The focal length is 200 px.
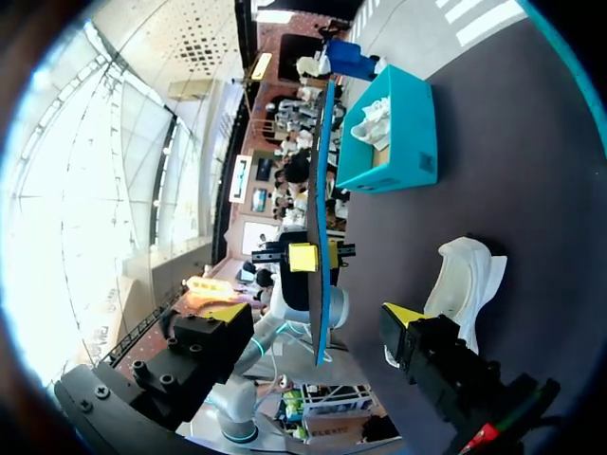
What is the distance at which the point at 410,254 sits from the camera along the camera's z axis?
473 millimetres

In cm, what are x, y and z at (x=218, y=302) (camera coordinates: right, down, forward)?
(-239.7, 170.0, 425.7)

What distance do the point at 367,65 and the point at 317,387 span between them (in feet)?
13.86

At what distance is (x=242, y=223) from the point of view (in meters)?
6.92

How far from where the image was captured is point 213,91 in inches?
183.56

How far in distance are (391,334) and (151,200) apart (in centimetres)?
620.6

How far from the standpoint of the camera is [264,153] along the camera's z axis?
6.75m

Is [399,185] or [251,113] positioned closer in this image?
[399,185]

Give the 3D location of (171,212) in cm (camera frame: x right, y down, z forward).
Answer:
(-451.0, -63.6, 497.9)

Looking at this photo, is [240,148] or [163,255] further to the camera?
[240,148]

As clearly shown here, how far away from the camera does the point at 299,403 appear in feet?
4.81

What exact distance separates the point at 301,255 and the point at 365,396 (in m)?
2.27

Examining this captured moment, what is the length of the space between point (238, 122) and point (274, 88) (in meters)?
1.93

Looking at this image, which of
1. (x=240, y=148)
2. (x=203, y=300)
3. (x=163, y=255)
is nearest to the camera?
(x=203, y=300)

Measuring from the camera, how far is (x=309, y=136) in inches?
162.39

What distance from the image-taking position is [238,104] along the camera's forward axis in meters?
5.99

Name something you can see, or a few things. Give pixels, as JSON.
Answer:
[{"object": "insole", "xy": [318, 209]}]

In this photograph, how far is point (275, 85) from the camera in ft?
17.68
